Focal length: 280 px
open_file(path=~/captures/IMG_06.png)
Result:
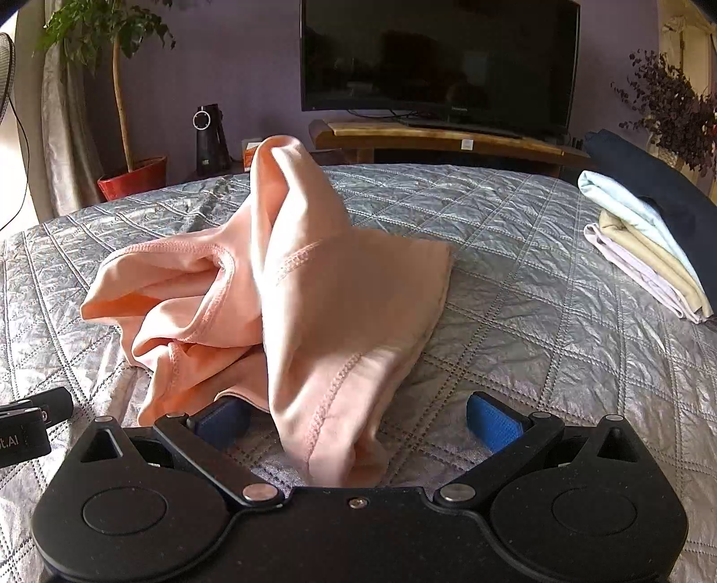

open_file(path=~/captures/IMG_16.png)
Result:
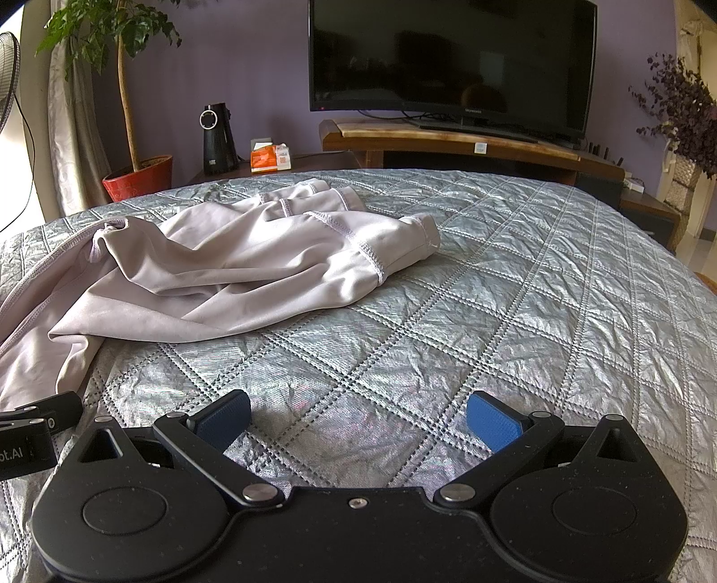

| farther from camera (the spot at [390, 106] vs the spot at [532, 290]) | The spot at [390, 106] |
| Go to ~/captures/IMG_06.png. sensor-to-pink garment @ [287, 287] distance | 3.8 inches |
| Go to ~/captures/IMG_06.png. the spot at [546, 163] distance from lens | 28.7 inches |
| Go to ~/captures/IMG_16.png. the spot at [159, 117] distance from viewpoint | 28.7 inches |
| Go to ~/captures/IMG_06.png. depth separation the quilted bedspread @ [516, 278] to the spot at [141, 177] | 14.6 inches |
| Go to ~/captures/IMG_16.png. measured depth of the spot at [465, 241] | 10.2 inches |
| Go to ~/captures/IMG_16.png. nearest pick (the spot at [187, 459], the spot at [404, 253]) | The spot at [187, 459] |
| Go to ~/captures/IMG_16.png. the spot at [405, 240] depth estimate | 7.8 inches |
